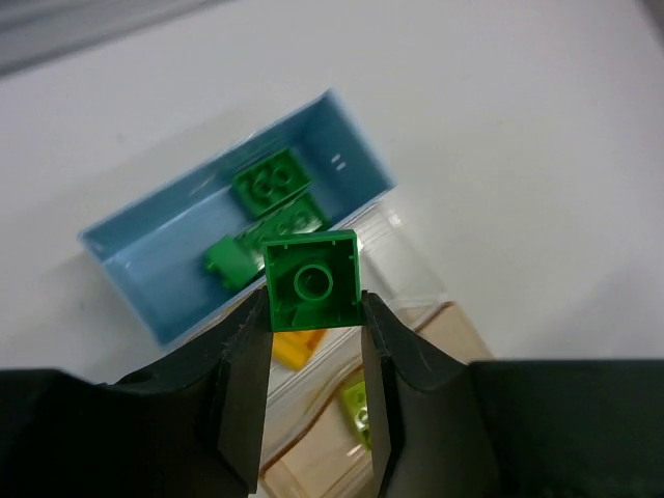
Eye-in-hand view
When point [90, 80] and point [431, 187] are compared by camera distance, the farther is point [431, 187].
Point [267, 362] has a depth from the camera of 5 inches.
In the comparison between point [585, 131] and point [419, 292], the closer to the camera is point [419, 292].
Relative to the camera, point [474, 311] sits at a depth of 14 inches.
